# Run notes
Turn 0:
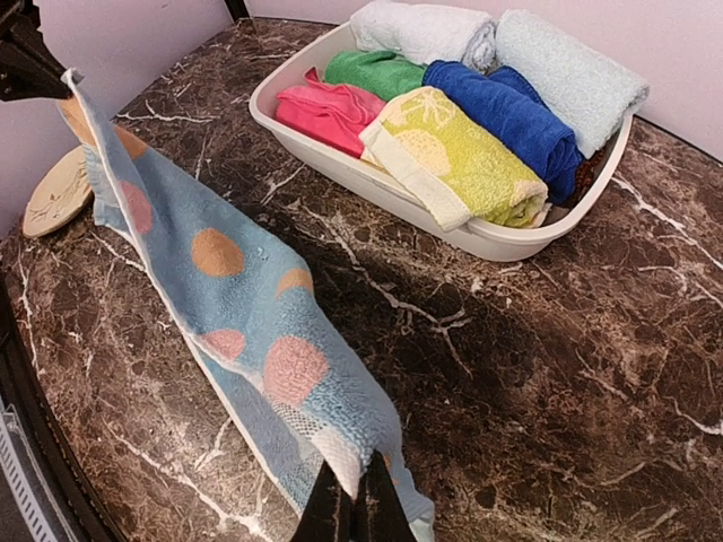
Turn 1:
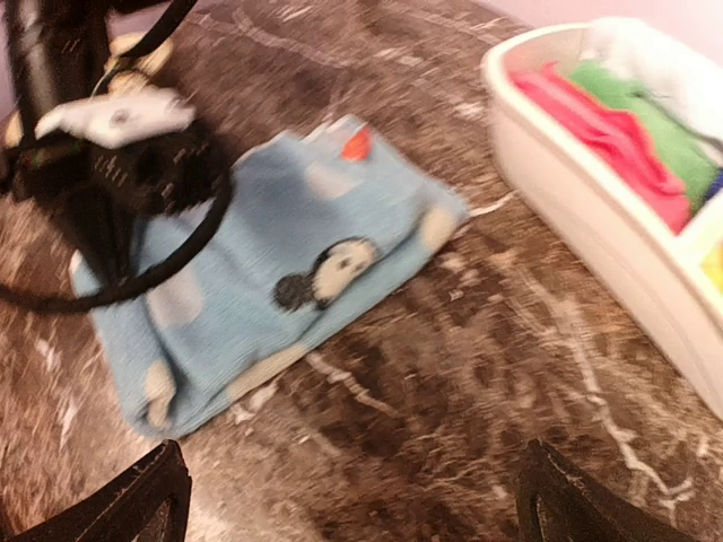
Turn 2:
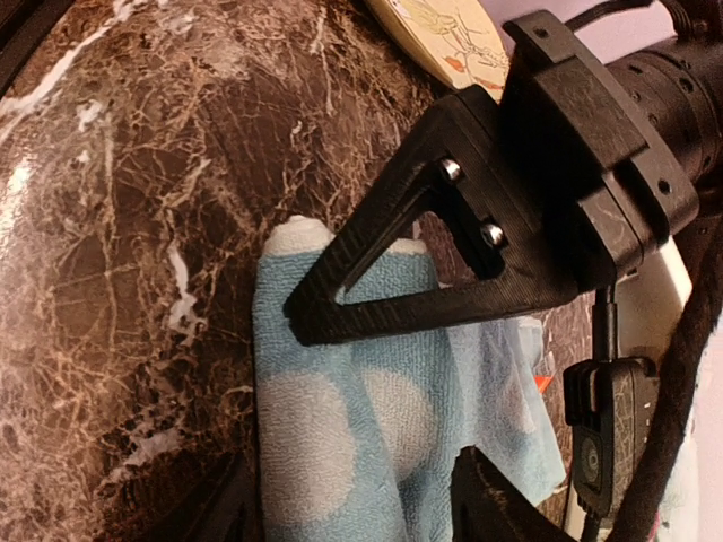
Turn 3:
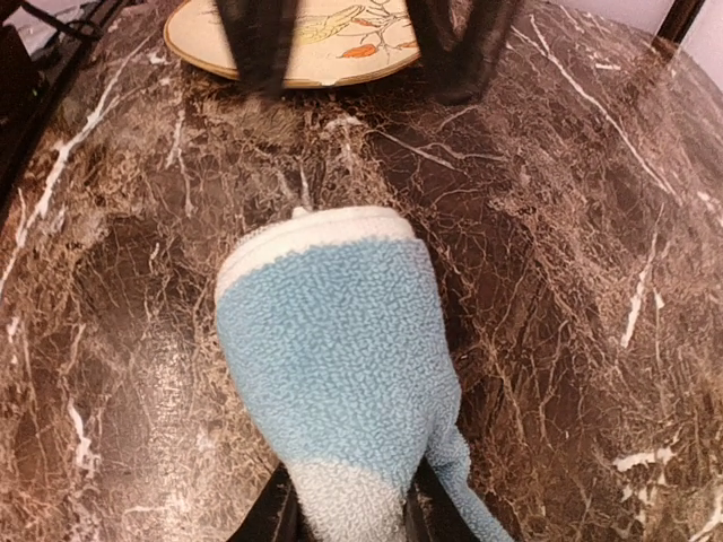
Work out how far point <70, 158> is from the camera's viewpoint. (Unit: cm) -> 18.4cm
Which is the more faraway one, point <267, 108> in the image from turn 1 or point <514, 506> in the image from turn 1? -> point <267, 108> in the image from turn 1
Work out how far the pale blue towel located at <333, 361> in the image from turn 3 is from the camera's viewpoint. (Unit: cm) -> 7.7cm
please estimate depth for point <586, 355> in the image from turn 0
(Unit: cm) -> 26.4cm
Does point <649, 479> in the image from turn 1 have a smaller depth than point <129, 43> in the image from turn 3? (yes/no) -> yes
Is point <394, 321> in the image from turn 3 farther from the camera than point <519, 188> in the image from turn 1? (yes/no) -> no
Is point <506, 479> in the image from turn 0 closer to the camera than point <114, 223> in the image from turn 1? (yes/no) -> no
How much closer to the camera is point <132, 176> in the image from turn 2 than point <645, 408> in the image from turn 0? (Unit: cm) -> 12.2cm
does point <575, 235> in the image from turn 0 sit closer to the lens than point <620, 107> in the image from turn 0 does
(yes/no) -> no
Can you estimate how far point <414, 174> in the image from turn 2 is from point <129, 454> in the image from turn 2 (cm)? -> 11.5cm
